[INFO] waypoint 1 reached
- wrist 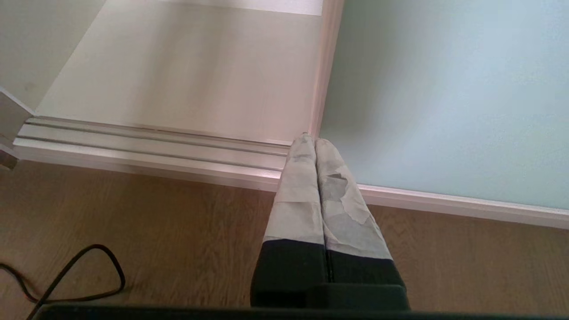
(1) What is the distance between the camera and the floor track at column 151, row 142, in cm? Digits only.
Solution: 71.7
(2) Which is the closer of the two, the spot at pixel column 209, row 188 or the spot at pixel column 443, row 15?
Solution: spot at pixel column 443, row 15
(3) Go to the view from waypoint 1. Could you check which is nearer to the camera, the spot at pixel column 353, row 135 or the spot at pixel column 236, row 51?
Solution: spot at pixel column 353, row 135
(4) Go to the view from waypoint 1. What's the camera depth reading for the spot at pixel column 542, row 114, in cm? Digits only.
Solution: 40.3
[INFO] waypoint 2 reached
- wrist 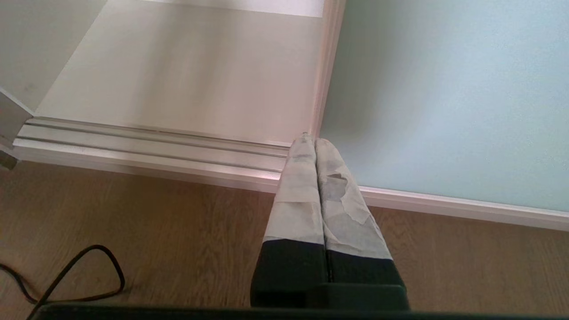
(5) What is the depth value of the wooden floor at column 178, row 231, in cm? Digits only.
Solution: 69.0
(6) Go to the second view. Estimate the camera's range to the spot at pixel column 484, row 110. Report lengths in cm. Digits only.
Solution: 40.3
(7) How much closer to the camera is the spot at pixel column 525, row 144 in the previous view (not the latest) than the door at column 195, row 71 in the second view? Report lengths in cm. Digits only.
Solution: 32.6
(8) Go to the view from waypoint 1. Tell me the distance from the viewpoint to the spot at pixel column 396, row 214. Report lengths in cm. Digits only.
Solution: 75.1
